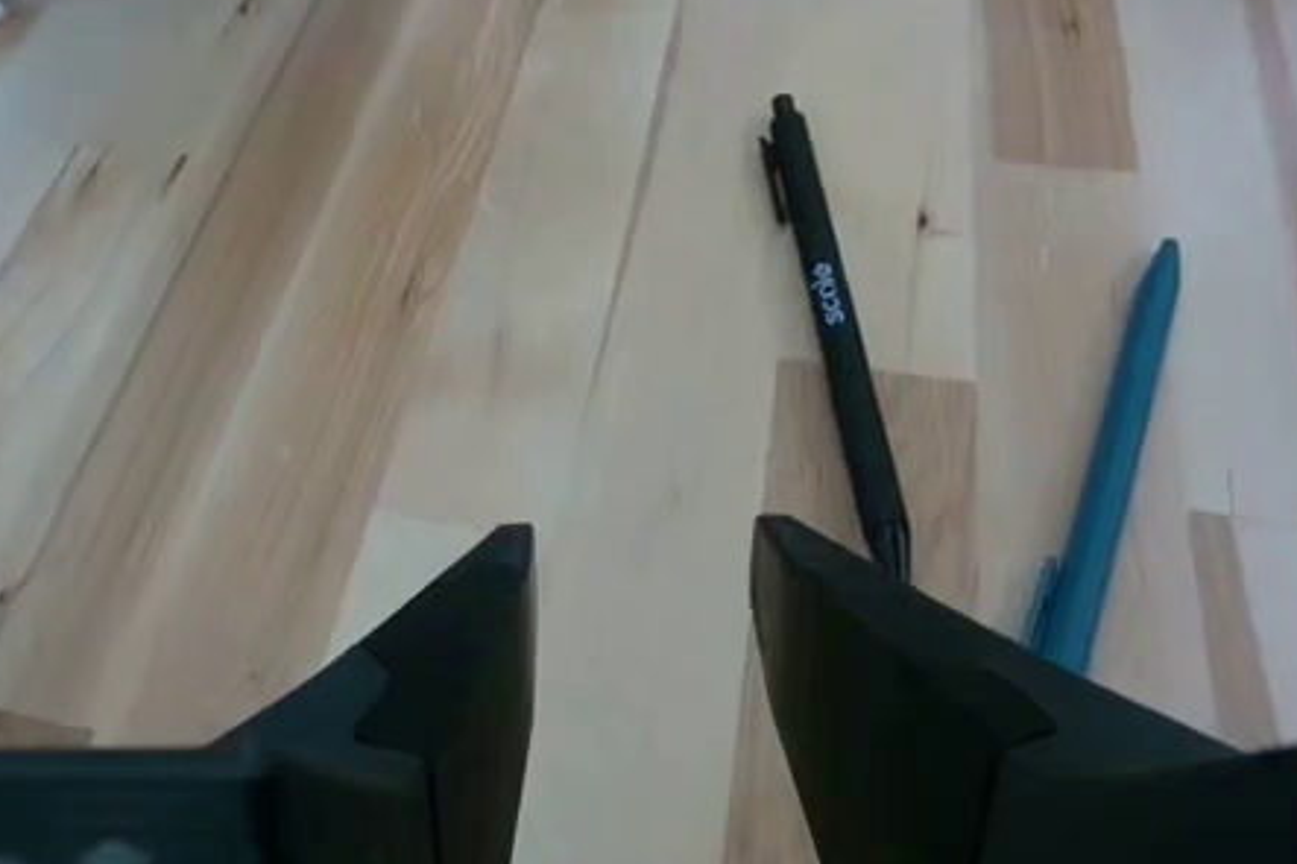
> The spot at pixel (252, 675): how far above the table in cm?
0.0 centimeters
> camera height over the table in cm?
20.1 centimeters
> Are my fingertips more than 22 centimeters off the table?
No
